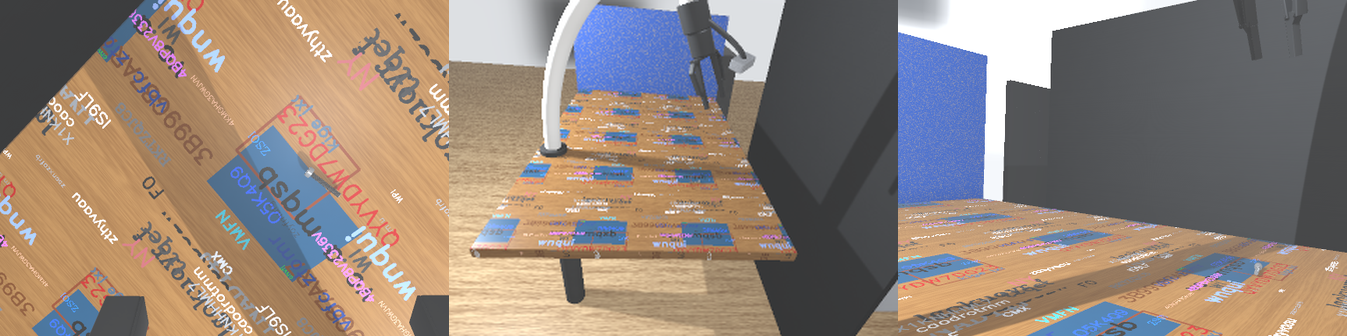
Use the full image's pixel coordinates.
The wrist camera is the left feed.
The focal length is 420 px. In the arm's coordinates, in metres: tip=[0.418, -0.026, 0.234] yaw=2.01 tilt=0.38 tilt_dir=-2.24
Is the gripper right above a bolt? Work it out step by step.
Bolt: pixel (321, 181)
Going straight down, the gripper lands at: (307, 159)
Offset right in the picture ~ 0.013 m
Offset up in the picture ~ -0.019 m
Picture right, in the arm's axes = (cos(yaw), sin(yaw)) = (cos(2.01), sin(2.01)) = (-0.425, 0.905)
Picture up, in the arm's axes = (-sin(yaw), cos(yaw)) = (-0.905, -0.425)
Move = offset right * picture right + offset up * picture up = 0.013 * (-0.425, 0.905) + (-0.019) * (-0.905, -0.425) = (0.012, 0.020) m
New position = tip + move = (0.418, -0.026) + (0.012, 0.020) = (0.430, -0.006) m
Distance to move = sqrt(0.012**2 + 0.020**2) = 0.023 m
Lined up (within 0.02 m)? 0.023 >= 0.02, so no
